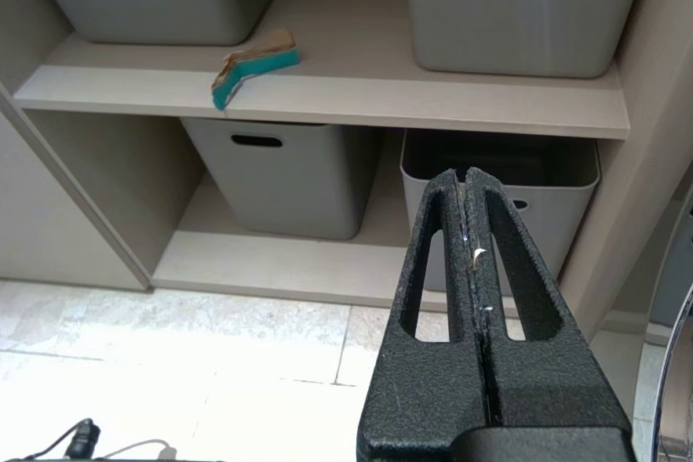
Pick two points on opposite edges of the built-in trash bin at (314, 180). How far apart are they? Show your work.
Actual size ≈ 27.4 cm
Opposite edges: (212, 176), (371, 183)
Size in pixels = √((371 - 212)² + (183 - 176)²) = 159 px
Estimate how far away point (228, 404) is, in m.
0.805
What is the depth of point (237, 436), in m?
0.775
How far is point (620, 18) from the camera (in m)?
0.533
